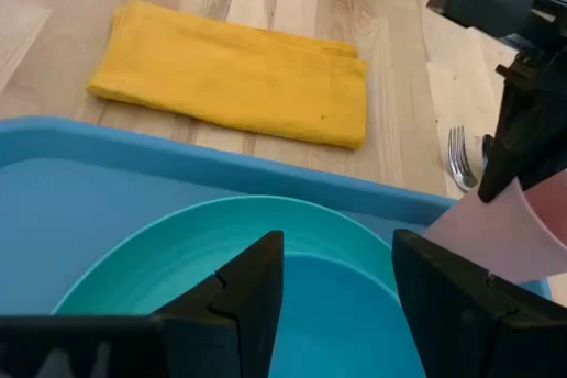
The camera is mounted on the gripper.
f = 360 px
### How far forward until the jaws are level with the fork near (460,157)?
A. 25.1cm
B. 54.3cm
A

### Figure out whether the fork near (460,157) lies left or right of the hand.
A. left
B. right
B

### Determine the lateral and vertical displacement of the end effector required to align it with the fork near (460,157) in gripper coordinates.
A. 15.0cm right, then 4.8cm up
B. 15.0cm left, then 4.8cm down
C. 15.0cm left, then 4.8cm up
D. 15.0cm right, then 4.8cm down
D

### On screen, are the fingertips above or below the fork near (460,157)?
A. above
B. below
B

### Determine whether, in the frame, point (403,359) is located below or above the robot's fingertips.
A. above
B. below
B

